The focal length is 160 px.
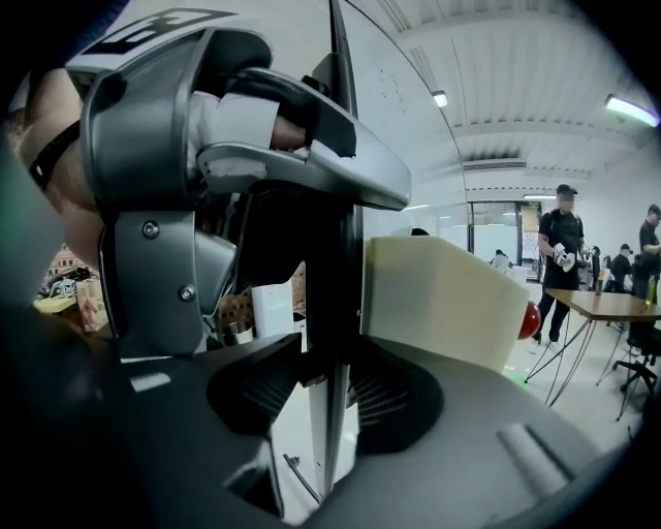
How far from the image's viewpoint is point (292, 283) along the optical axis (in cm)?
161.7

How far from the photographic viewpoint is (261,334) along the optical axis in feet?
3.76
